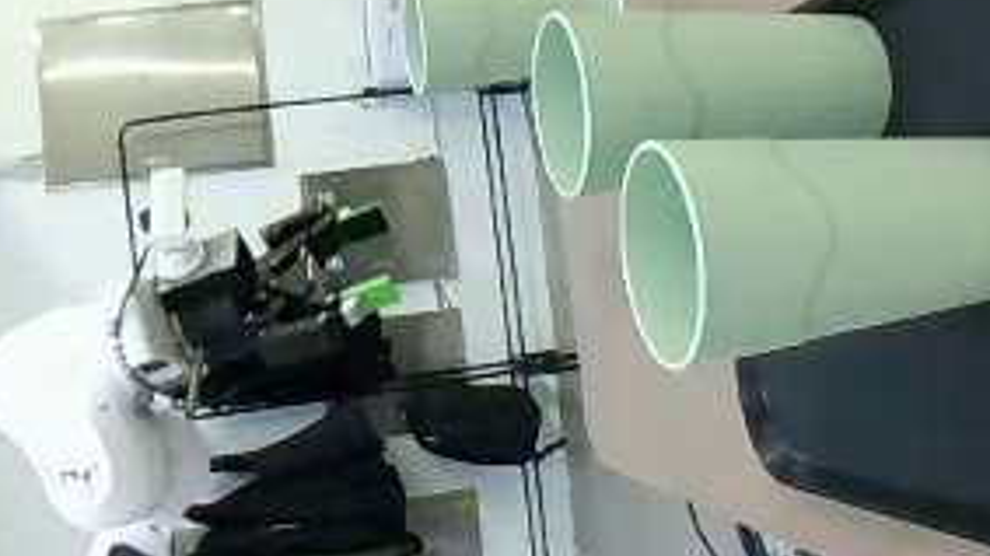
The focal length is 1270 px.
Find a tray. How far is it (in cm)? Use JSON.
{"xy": [946, 421], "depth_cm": 57.4}
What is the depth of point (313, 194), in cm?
426.9
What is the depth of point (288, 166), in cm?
424.4
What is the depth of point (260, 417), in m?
4.173
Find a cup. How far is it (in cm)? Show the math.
Location: (760, 246)
Endpoints: (836, 141), (836, 333)
Apparent span = 333 - 141 = 192 px
Physical span ≈ 7.2 cm
Depth = focal length · physical span / apparent span = 1270 · 7.2 / 192 = 47.6 cm
